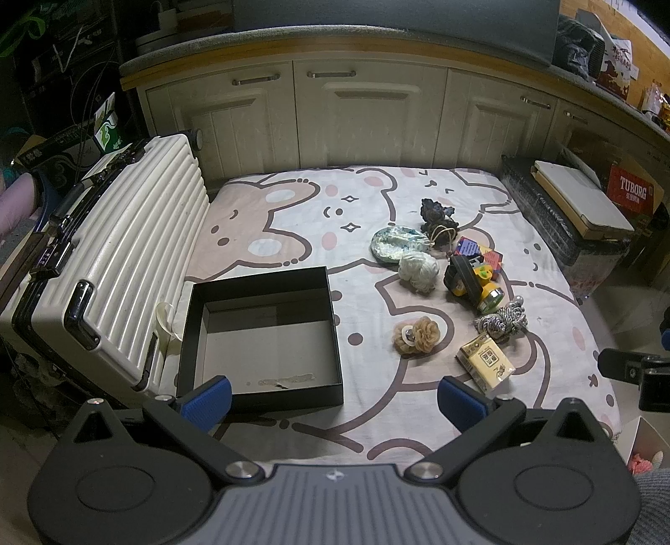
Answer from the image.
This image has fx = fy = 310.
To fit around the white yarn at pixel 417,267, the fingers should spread sixty-two millimetres.
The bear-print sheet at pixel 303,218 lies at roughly six hundred five millimetres from the camera.
